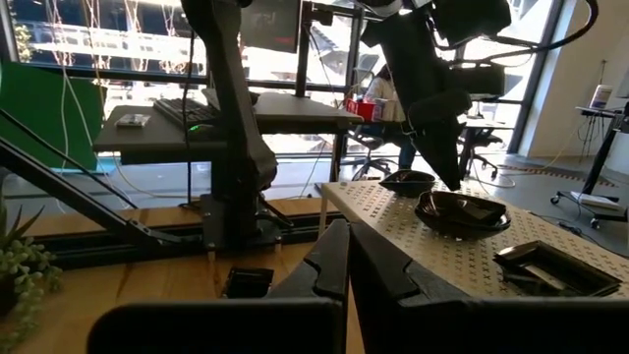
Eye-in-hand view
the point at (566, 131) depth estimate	4.4 meters.
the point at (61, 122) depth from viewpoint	2.5 meters.
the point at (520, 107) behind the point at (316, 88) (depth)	1.0 meters.
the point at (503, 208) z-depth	0.3 meters.
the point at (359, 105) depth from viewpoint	2.3 meters.
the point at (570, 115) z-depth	4.3 meters.
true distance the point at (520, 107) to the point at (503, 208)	4.9 meters.
